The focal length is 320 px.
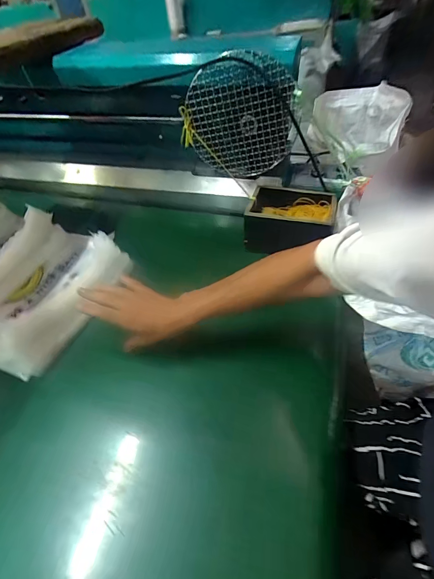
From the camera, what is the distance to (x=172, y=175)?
775 millimetres

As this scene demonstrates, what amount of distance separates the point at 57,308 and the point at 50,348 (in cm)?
6.6

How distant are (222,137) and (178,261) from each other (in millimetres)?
331

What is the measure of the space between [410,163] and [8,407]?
1.759 m

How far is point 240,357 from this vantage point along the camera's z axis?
1.650 ft

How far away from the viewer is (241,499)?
15.01 inches

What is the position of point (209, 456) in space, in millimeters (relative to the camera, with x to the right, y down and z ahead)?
(-10, 219, 413)

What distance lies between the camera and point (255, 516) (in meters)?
0.370

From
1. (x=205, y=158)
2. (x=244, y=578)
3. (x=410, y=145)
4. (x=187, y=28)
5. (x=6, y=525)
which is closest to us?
(x=244, y=578)

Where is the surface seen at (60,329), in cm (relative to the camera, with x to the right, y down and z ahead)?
(-25.6, 6.5, 51.7)

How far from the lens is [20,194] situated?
2.986ft

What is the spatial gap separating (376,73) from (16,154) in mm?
2065

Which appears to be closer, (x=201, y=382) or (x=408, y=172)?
(x=201, y=382)

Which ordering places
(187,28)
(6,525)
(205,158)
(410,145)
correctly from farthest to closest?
1. (187,28)
2. (410,145)
3. (205,158)
4. (6,525)

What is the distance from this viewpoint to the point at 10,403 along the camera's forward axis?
480 millimetres

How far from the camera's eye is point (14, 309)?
0.588 metres

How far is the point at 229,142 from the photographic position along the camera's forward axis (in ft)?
2.017

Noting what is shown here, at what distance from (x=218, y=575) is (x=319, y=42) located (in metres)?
1.915

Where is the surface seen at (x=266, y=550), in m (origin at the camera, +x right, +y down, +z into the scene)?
(0.055, 0.289, 0.350)

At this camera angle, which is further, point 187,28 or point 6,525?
point 187,28

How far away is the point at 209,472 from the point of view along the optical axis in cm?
40.1

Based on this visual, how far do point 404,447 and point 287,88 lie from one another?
23.42 inches

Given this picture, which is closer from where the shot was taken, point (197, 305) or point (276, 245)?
point (197, 305)
